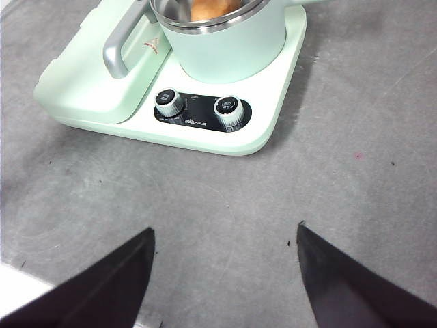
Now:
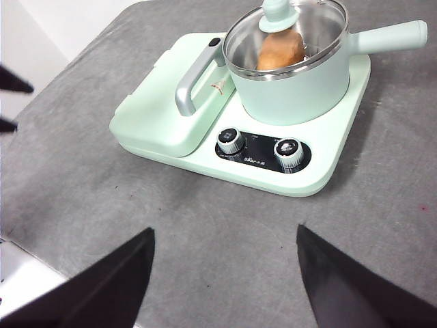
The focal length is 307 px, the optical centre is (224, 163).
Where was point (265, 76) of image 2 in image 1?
[199, 29]
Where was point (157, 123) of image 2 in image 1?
[87, 88]
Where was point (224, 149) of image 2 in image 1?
[164, 112]
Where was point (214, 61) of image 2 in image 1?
[144, 16]
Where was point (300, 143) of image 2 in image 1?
[240, 100]
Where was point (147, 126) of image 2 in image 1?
[75, 91]
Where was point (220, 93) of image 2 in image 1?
[155, 53]
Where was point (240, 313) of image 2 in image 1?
[191, 274]
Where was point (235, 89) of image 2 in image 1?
[171, 48]
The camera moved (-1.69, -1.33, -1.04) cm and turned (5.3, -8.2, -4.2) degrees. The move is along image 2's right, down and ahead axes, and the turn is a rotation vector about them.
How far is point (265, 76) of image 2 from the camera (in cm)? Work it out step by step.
Same point in image 1: (199, 29)
Lens distortion: small
With the camera's turn undone = (199, 29) rotated by (-5.3, 8.2, 4.2) degrees = (252, 62)
Shift in y = 62 − 76 = -14 px
Pixels from centre = 62 − 163 = -101 px
Depth = (focal length × move down − pixels from centre × move ahead) / shift = (307 × (-1.33) − (-101) × (-1.04)) / (-14) = (-408.31 − 105.04) / (-14) = -513.35 / (-14) = 36.7 cm
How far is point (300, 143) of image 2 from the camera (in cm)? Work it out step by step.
Same point in image 1: (240, 100)
Lens distortion: small
With the camera's turn undone = (240, 100) rotated by (-5.3, 8.2, 4.2) degrees = (288, 131)
Shift in x = 288 − 300 = -12 px
Pixels from centre = 288 − 224 = 64 px
Depth = (focal length × move right − pixels from centre × move ahead) / shift = (307 × (-1.69) − 64 × (-1.04)) / (-12) = (-518.83 − (-66.56)) / (-12) = -452.27 / (-12) = 37.7 cm
